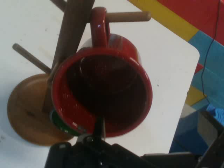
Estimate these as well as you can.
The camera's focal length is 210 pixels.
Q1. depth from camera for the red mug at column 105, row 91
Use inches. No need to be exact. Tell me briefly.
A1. I'd estimate 12 inches.

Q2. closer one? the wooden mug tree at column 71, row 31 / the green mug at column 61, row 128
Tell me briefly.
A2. the wooden mug tree

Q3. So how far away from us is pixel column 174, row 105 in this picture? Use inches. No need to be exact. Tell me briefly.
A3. Close to 22 inches.

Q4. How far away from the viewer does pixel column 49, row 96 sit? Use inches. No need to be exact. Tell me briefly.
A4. It's about 14 inches away.

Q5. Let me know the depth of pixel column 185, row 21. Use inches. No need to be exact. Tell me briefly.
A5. Around 37 inches.

